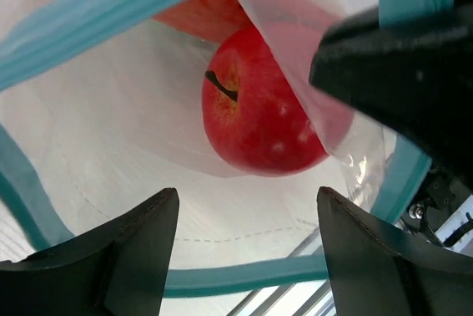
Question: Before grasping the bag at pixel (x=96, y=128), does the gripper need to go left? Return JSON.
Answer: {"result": true}

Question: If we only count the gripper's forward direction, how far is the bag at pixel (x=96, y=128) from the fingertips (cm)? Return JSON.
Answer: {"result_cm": 6.1}

